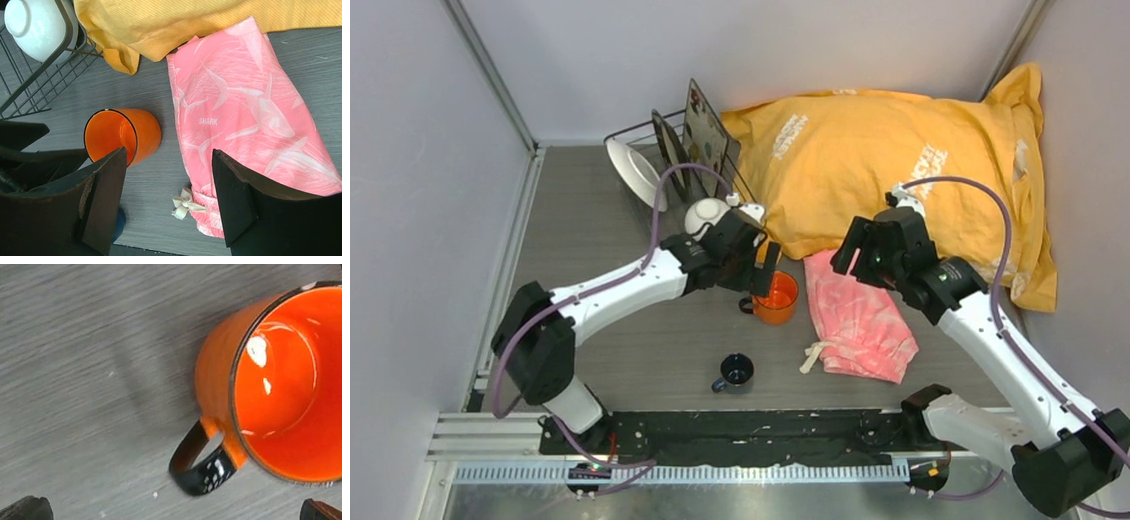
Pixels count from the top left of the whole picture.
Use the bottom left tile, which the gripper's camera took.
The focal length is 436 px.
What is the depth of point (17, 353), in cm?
23.7
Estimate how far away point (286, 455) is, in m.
0.23
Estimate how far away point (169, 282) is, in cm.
24.4
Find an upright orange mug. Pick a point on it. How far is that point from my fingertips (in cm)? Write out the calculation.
Where the fingertips would meet: at (175, 509), depth ≈ 14.9 cm
Upright orange mug: at (317, 382), depth ≈ 26.4 cm
Forward = object depth - fingertip depth = 26.4 - 14.9 = 11.5 cm
Right of the fingertips ≈ 8.4 cm
Down from the fingertips ≈ -6.3 cm
Total distance = sqrt(forward^2 + right^2 + down^2) = sqrt(11.5^2 + 8.4^2 + (-6.3)^2) = 15.6 cm
